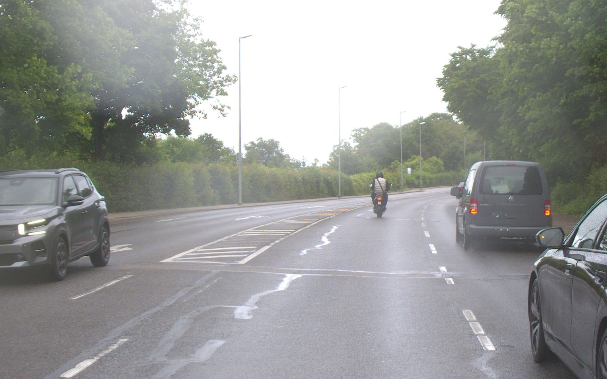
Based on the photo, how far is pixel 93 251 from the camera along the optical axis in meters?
16.6

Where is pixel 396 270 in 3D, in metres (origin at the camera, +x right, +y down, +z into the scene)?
(1.50, 1.29, 18.37)

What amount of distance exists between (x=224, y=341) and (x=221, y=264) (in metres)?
8.27

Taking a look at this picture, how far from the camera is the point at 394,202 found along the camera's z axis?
4104 centimetres

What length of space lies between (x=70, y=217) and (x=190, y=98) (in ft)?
116

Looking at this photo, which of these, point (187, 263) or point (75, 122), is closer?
point (187, 263)

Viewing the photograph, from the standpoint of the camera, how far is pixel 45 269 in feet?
51.8

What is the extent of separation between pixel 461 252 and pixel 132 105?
2845cm

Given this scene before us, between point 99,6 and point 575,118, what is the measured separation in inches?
722

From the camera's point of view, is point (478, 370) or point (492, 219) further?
point (492, 219)

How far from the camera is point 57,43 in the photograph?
39.5 metres

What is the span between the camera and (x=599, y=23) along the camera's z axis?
1429 inches

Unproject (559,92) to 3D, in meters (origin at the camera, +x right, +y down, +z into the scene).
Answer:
(8.98, -3.40, 40.19)

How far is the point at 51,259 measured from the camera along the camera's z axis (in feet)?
51.7

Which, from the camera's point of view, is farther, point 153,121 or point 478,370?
point 153,121

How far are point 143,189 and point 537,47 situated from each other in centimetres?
2007

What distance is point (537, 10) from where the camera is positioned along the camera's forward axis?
38519 mm

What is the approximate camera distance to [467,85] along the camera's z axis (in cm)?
6809

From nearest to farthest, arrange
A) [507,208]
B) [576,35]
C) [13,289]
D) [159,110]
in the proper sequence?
[13,289] < [507,208] < [576,35] < [159,110]

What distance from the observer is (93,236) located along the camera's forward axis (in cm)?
1603

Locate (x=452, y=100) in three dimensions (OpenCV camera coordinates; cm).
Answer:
(918, -548, 7046)

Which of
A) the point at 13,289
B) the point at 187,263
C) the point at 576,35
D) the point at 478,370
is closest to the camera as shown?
the point at 478,370

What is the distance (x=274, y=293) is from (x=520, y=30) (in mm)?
31503
